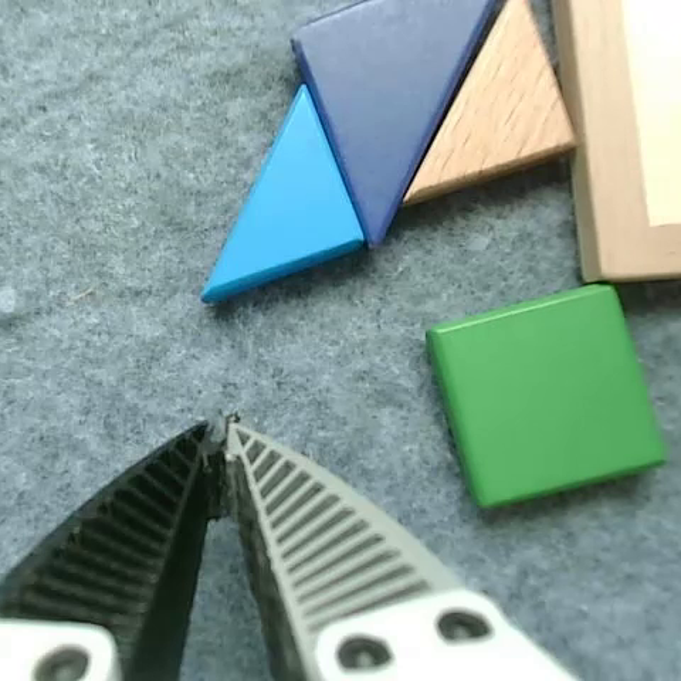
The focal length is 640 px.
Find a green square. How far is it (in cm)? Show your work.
Position in the image: (545, 390)
Opposite edges: (449, 422), (642, 370)
Span in the image = sqrt((642 - 449)^2 + (422 - 370)^2) = 200 px
Actual span ≈ 3.6 cm
Distance = focal length * actual span / span in the image = 640 * 3.6 / 200 = 11.5 cm
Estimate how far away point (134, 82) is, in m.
0.140
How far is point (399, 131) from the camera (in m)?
0.124
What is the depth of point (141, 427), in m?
0.136
